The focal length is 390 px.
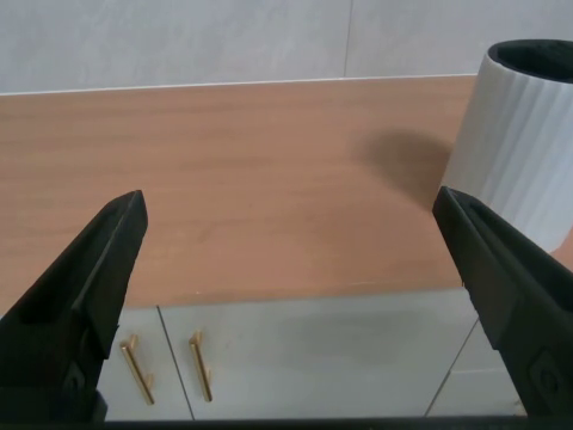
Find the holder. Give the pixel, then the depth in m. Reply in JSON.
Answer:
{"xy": [546, 136], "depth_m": 0.358}

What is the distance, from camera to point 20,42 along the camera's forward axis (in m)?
0.743

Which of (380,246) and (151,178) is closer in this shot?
(380,246)

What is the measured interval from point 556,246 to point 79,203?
59.0cm

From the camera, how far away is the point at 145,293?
0.393 metres

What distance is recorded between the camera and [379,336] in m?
0.489

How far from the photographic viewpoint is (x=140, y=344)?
0.448 m

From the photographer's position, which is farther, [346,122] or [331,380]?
[346,122]

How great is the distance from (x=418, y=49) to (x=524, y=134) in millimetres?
562

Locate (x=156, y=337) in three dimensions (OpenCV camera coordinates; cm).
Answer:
(-15.1, 14.3, 43.7)

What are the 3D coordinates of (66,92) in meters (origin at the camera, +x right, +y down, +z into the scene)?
(-0.479, -0.266, 0.811)

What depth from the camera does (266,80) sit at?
0.855 metres

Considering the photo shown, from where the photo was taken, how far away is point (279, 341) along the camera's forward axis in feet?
1.553

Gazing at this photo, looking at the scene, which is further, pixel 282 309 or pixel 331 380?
pixel 331 380

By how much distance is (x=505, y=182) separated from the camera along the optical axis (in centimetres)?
40.0

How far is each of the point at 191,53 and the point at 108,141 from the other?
0.284m

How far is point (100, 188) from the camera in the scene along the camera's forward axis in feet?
1.764

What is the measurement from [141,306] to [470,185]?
1.239 ft
